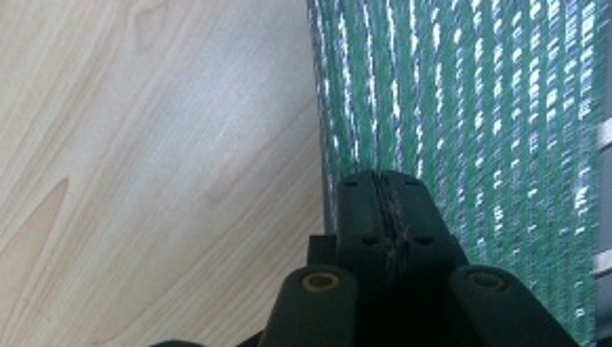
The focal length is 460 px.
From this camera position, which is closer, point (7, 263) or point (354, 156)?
point (354, 156)

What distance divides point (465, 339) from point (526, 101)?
0.320 ft

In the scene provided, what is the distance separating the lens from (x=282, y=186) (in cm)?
17.4

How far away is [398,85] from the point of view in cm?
13.7

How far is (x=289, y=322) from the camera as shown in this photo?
0.210 ft

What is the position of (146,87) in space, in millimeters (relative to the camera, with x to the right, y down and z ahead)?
(-61, -33, 180)

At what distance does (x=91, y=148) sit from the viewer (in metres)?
0.19

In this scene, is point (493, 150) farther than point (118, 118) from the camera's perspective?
No

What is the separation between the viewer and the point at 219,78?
0.17m

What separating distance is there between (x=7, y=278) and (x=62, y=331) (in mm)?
34

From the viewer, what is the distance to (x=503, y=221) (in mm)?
148

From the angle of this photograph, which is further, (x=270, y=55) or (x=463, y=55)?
(x=270, y=55)

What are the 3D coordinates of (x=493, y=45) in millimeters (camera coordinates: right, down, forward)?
(56, -38, 134)

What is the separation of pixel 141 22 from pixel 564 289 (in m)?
0.18

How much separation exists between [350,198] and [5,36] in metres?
0.17

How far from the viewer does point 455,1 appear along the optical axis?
0.13m

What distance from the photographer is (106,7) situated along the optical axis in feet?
0.59

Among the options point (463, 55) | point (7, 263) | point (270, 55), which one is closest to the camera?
point (463, 55)

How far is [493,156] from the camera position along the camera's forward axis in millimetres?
144

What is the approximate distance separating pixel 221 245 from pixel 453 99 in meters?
0.10

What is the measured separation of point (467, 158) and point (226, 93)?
9.0 centimetres

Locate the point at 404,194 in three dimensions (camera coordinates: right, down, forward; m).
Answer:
(0.024, 0.005, 0.107)

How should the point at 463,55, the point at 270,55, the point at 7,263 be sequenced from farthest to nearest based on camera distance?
1. the point at 7,263
2. the point at 270,55
3. the point at 463,55
